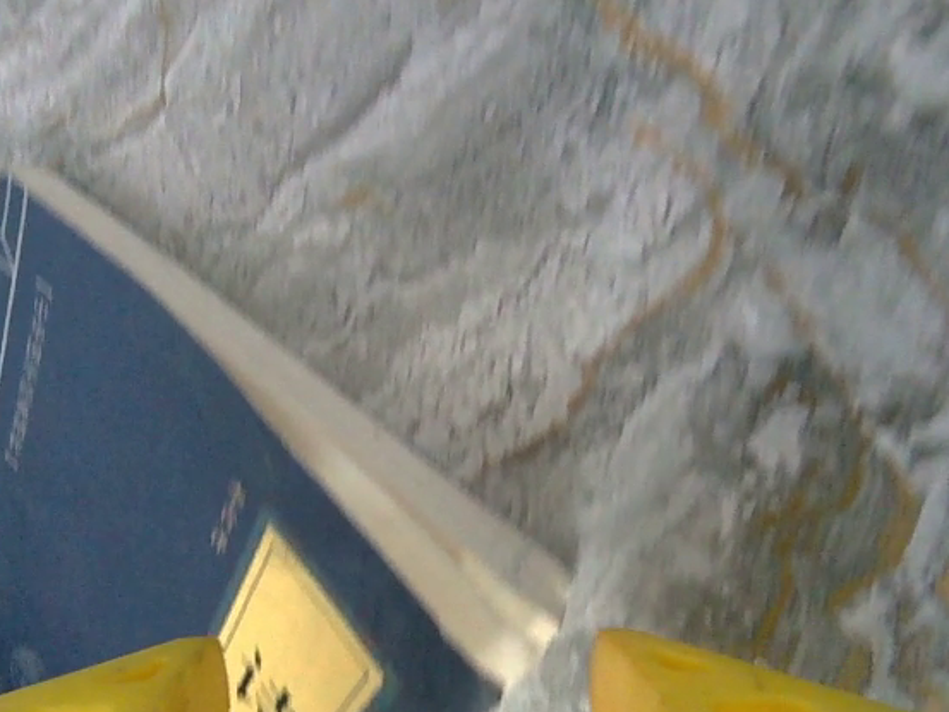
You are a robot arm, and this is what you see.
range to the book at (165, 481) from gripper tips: 61 mm.
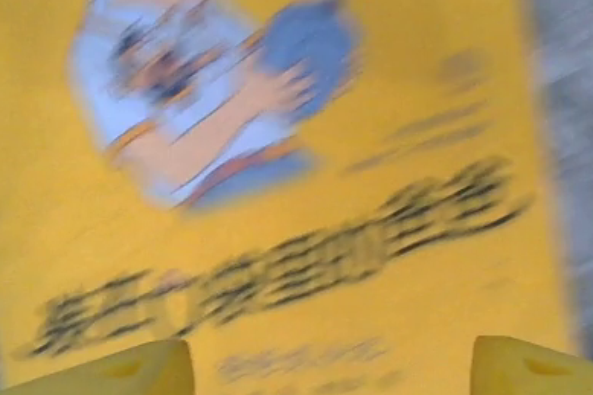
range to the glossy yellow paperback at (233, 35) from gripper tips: 91 mm.
